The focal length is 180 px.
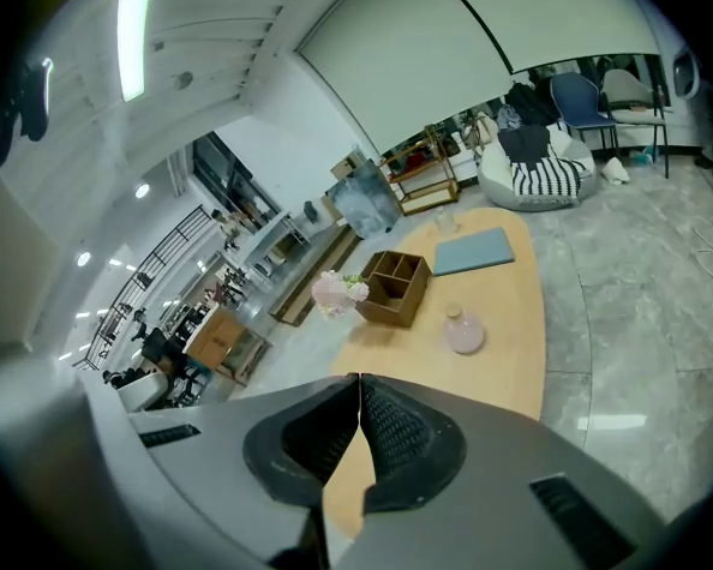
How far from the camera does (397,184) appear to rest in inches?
82.82

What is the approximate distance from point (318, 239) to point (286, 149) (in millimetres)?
1617

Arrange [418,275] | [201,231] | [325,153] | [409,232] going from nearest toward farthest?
[418,275] → [409,232] → [325,153] → [201,231]

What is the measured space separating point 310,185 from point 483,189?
262.1 cm

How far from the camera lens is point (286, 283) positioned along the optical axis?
250.7cm

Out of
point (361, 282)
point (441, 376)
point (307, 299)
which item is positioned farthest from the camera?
point (307, 299)

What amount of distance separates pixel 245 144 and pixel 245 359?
3.767 m

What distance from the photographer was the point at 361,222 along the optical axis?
2.225 meters

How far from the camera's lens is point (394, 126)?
67.02 inches

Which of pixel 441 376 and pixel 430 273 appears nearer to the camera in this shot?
pixel 441 376

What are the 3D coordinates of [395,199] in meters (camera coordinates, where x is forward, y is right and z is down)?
(2.164, 0.498, -1.096)

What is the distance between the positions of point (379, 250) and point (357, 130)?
5.158 feet

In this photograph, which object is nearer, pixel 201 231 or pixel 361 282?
pixel 361 282

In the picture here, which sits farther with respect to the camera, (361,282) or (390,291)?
(390,291)

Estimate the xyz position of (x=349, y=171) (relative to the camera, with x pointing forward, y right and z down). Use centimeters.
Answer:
(217.3, -9.1, -151.9)

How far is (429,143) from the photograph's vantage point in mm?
1580

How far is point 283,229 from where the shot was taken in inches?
131.58

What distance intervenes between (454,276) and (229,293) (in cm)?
629.1

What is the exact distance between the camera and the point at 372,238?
2.300 metres

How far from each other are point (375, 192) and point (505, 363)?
6.856ft

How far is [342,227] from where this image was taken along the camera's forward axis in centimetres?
287.0

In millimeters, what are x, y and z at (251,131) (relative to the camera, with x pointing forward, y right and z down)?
(2337, -1846, -2691)

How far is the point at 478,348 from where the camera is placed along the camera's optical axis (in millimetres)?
308
